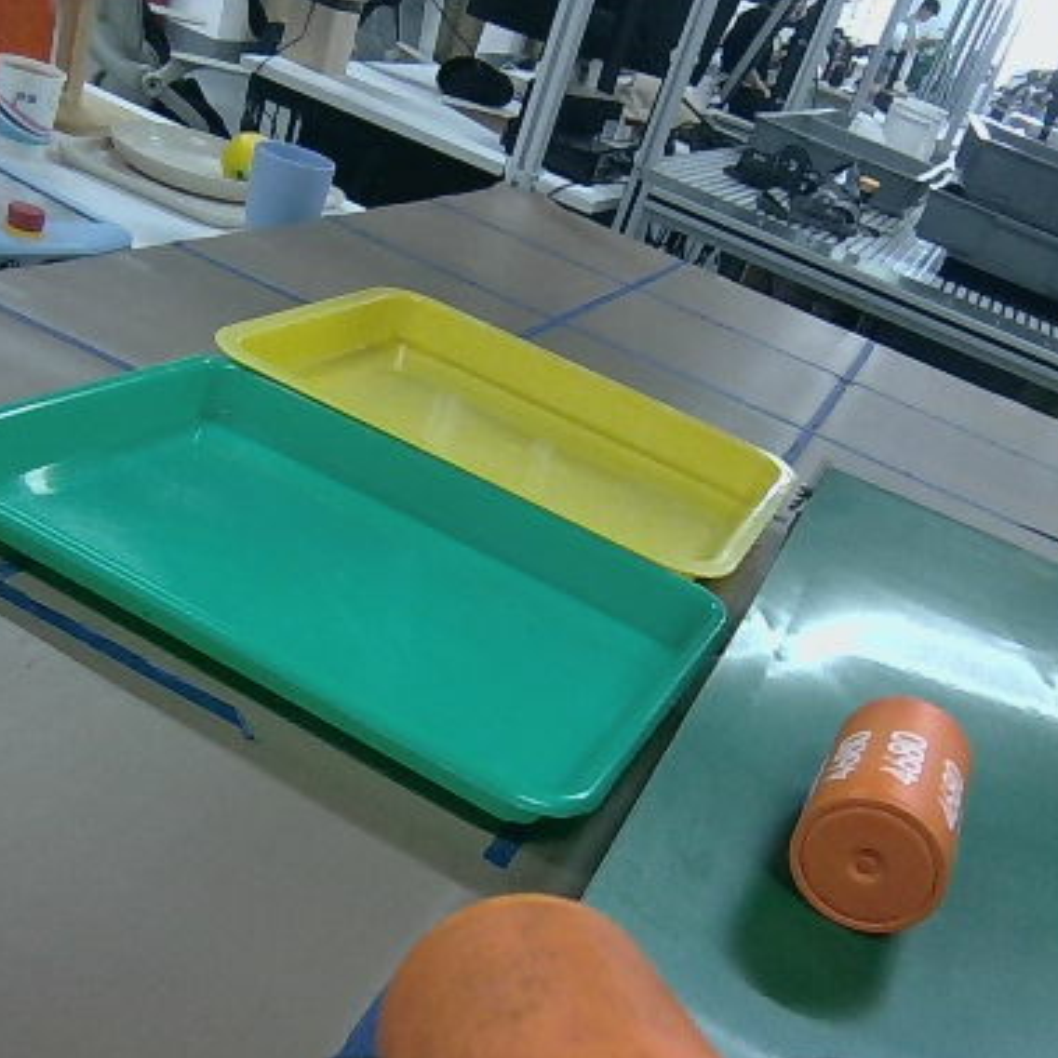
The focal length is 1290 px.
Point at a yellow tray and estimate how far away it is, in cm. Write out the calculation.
Position in the image: (462, 389)
Opposite edges: (295, 310), (761, 531)
Apparent size = √((761 − 295)² + (531 − 310)²) = 516 px
Real size ≈ 33.4 cm
Depth = focal length × real size / apparent size = 1290 × 33.4 / 516 = 83.5 cm
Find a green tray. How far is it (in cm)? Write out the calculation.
Position in the image: (467, 632)
Opposite edges: (9, 408), (649, 727)
Apparent size = √((649 − 9)² + (727 − 408)²) = 715 px
Real size ≈ 32.6 cm
Depth = focal length × real size / apparent size = 1290 × 32.6 / 715 = 58.8 cm
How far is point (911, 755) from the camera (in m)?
0.403
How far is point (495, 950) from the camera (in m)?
0.177
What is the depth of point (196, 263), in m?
0.981
